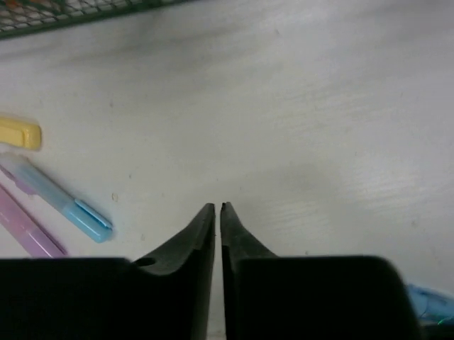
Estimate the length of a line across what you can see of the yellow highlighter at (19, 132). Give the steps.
Actual size: about 2.2 cm
Opposite edges: (17, 146), (22, 121)
Size in pixels = sqrt((22 - 17)^2 + (146 - 121)^2) = 25 px
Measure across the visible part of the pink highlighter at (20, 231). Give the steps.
Actual size: about 2.2 cm
Opposite edges: (14, 237), (32, 221)
Size in pixels = sqrt((32 - 14)^2 + (237 - 221)^2) = 24 px
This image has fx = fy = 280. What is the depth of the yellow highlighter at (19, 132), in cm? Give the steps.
Depth = focal length * actual size / size in pixels = 280 * 2.2 / 25 = 24.6 cm
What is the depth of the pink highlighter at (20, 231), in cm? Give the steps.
Depth = focal length * actual size / size in pixels = 280 * 2.2 / 24 = 25.7 cm
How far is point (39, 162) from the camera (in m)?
0.259
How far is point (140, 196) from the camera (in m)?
0.252
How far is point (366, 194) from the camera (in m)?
0.223
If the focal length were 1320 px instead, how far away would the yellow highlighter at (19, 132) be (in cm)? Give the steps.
Depth = focal length * actual size / size in pixels = 1320 * 2.2 / 25 = 116.2 cm
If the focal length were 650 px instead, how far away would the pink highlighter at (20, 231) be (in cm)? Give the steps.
Depth = focal length * actual size / size in pixels = 650 * 2.2 / 24 = 59.6 cm
